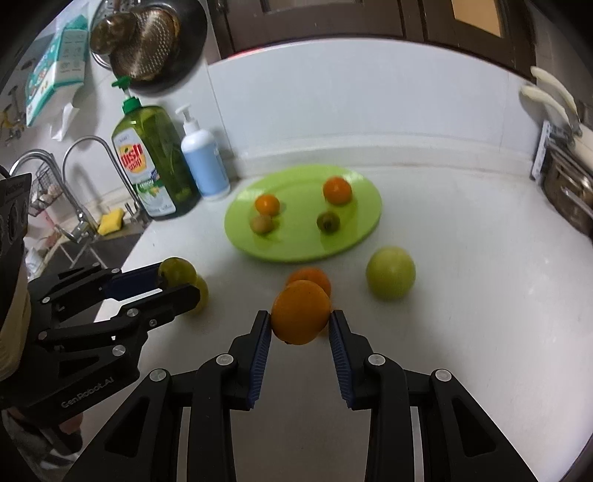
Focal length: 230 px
Q: open gripper how much for the round orange citrus fruit in m?
A: Around 0.029 meters, I'd say.
Q: Give me the range from the camera to the round orange citrus fruit. [m]
A: It's about 0.109 meters away.
